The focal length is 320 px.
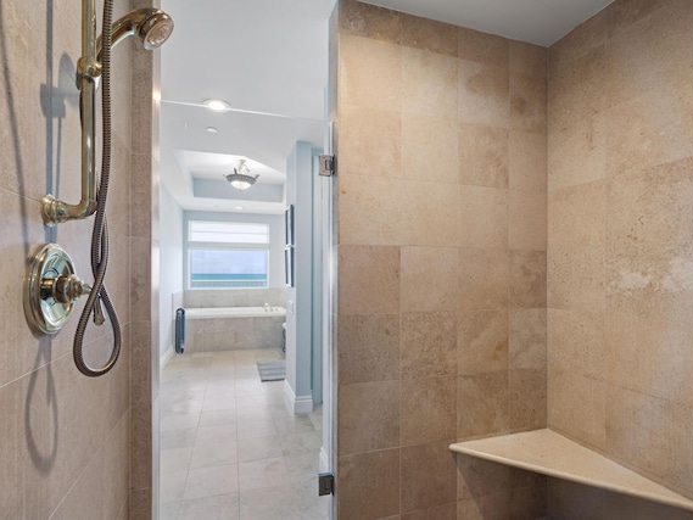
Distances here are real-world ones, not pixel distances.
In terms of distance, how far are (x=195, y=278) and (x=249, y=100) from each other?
471 centimetres

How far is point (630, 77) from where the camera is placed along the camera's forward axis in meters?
1.43

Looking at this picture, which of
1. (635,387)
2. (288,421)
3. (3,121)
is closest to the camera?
(3,121)

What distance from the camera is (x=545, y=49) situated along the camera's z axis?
1.79m

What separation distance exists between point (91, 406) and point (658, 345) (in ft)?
6.51

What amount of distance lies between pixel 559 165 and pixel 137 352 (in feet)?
7.02

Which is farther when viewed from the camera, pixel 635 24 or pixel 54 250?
pixel 635 24

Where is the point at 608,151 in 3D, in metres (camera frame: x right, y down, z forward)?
(1.16, -0.48, 1.51)

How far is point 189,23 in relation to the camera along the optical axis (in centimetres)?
153

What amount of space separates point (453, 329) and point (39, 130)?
1600 mm

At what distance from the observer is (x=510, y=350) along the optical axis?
1689 mm

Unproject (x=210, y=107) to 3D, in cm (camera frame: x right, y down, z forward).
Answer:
(-96, -106, 220)

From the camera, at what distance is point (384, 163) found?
4.84ft

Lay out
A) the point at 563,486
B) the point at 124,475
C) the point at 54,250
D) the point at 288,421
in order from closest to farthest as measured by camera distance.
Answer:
the point at 54,250 < the point at 124,475 < the point at 563,486 < the point at 288,421

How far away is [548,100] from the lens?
1.78 m

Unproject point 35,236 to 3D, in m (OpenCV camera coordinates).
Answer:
(-0.62, -0.05, 0.62)

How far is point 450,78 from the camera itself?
62.7 inches

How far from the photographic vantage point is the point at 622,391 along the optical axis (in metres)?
1.44

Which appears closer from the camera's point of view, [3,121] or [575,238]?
[3,121]

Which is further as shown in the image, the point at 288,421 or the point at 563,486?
the point at 288,421

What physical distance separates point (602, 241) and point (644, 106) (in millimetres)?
563

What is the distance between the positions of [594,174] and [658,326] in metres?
0.70

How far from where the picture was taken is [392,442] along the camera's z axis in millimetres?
1473
